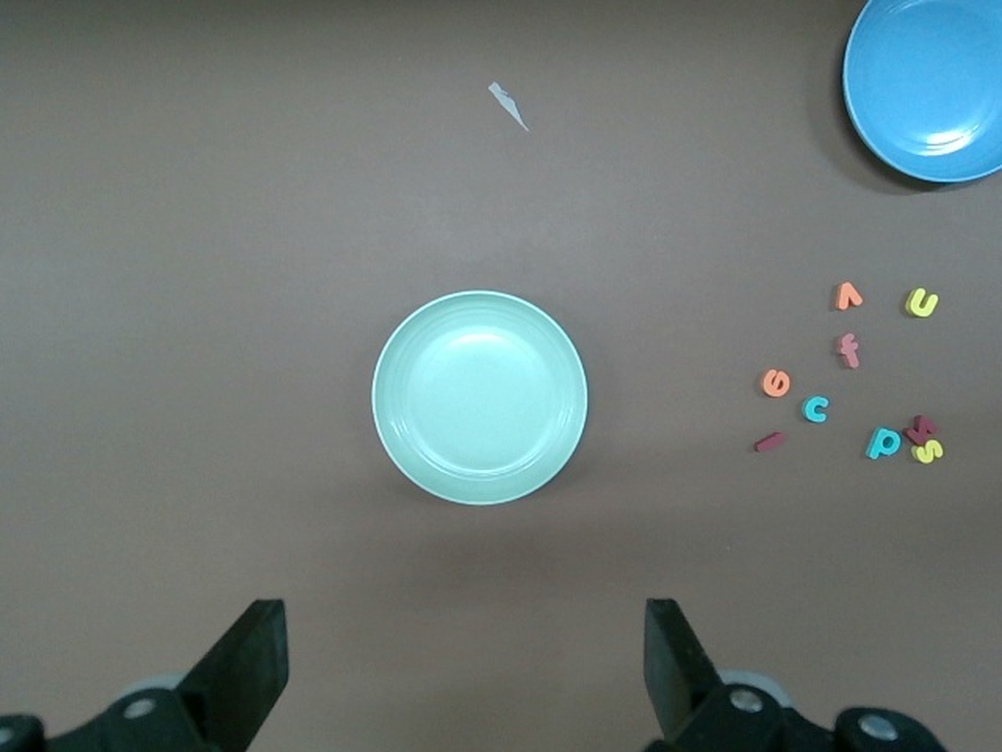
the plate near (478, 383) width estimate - 19.5 centimetres
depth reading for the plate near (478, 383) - 57.2 centimetres
